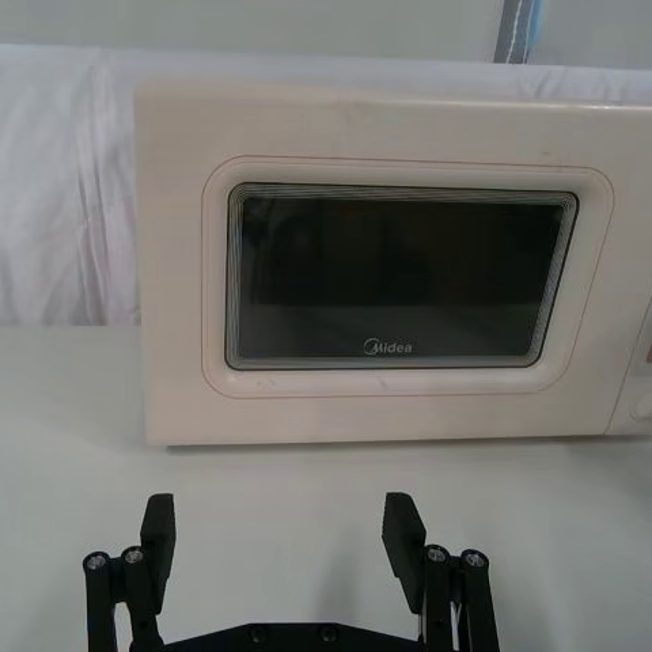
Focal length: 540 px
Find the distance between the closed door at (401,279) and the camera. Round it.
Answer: 0.36 metres
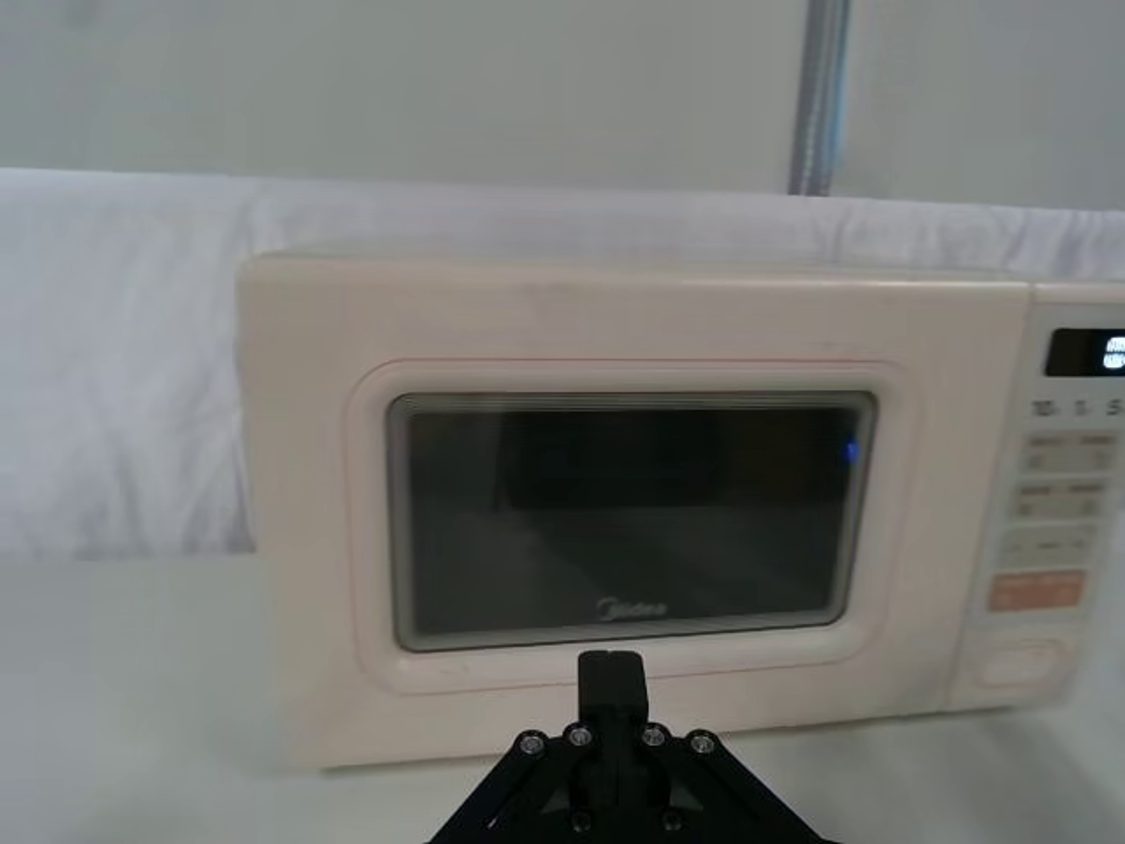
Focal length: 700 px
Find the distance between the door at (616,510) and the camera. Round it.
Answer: 0.32 metres
